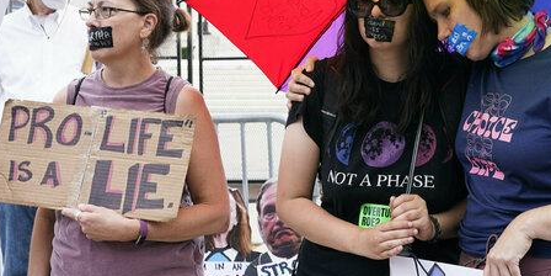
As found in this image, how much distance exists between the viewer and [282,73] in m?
3.28

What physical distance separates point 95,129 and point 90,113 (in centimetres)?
6

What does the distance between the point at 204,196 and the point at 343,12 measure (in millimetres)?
837

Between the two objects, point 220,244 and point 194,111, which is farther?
point 220,244

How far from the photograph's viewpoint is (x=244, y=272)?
184 inches

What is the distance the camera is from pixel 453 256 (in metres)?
2.64

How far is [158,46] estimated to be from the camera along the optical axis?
118 inches

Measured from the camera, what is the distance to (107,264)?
279cm

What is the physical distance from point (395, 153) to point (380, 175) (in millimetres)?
80

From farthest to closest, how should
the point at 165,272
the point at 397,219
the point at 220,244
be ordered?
the point at 220,244, the point at 165,272, the point at 397,219

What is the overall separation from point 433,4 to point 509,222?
650mm

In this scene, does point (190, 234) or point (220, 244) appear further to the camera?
point (220, 244)

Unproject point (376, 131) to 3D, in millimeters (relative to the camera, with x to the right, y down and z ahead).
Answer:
(307, -20, 2581)

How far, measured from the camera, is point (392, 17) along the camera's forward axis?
2.52m

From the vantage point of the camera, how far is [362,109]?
256 centimetres

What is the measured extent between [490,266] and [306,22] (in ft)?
4.12

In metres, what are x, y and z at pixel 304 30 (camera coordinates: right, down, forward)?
(0.11, -0.40, 3.22)

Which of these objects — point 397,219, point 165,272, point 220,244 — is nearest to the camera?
point 397,219

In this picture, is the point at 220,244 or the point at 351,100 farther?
the point at 220,244

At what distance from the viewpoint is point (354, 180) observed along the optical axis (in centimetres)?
257

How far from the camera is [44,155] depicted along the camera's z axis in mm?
2831

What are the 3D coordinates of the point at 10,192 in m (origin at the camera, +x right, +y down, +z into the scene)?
(-0.85, 0.17, 2.83)

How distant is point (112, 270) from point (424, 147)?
106 cm
